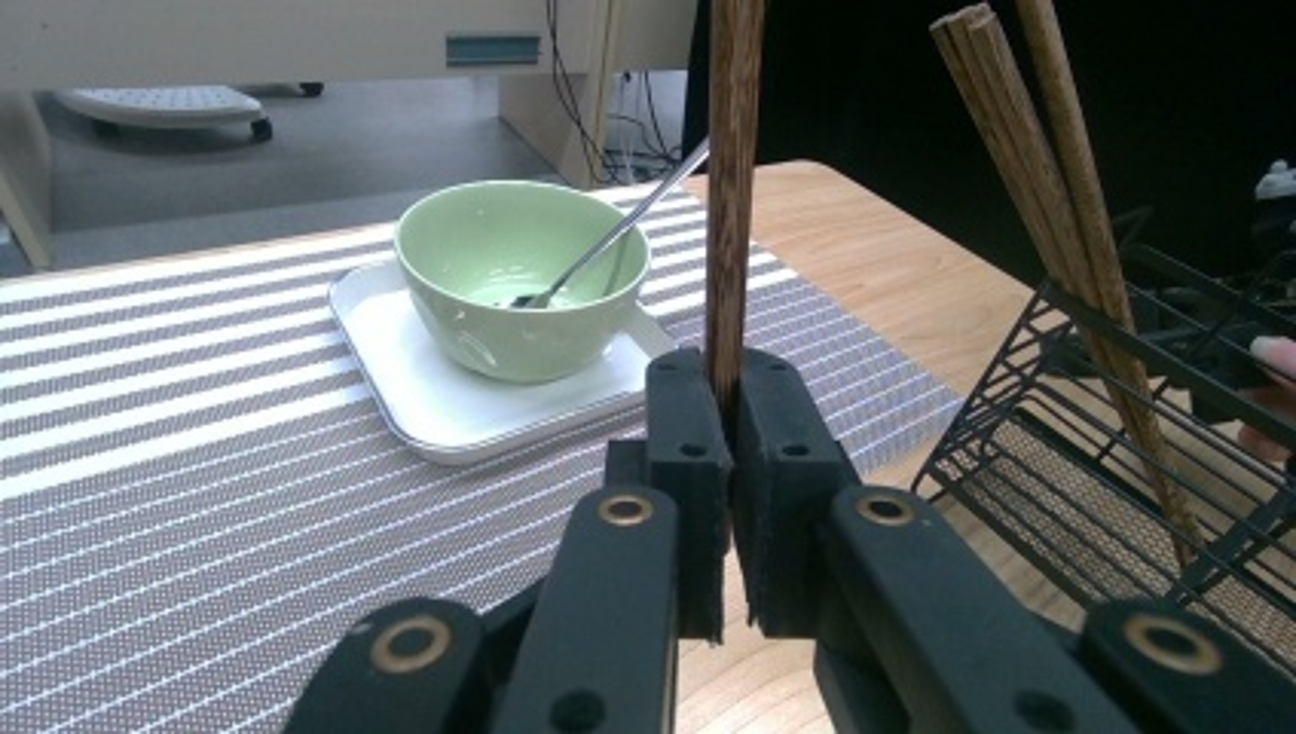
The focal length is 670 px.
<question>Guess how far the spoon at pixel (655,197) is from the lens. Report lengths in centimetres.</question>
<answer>34.8 centimetres</answer>
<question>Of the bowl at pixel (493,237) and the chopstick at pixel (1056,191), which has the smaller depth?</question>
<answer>the chopstick</answer>
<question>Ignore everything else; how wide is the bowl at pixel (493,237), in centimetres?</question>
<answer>11.2 centimetres</answer>
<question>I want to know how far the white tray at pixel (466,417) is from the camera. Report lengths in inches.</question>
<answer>12.3 inches</answer>
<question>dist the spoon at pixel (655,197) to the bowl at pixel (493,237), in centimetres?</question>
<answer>9.2 centimetres</answer>
